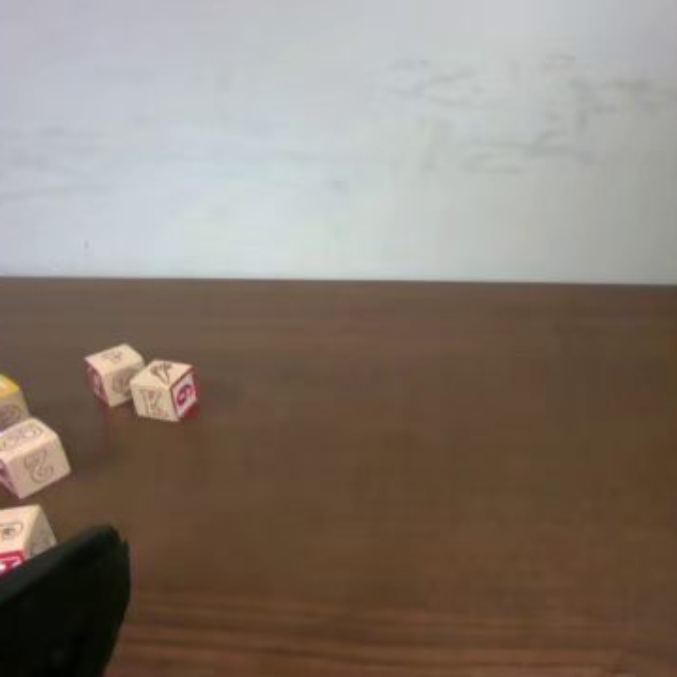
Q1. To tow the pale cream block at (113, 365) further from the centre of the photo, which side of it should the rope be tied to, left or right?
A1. Left.

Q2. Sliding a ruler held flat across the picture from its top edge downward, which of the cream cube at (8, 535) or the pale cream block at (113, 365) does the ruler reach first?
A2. The pale cream block.

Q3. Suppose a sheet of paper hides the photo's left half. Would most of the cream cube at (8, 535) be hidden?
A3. Yes.

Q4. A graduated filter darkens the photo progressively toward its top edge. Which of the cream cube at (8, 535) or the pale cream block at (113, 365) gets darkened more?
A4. The pale cream block.

